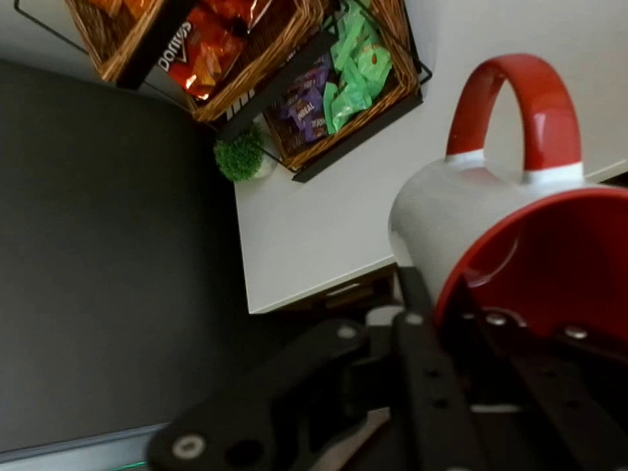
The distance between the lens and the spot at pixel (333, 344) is 0.117 metres.
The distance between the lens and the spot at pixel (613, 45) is 0.486 metres.
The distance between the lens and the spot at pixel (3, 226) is 0.848 metres.
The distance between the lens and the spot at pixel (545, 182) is 0.139 metres.
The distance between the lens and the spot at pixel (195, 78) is 0.746 metres.
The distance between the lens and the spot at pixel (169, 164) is 1.087 metres.
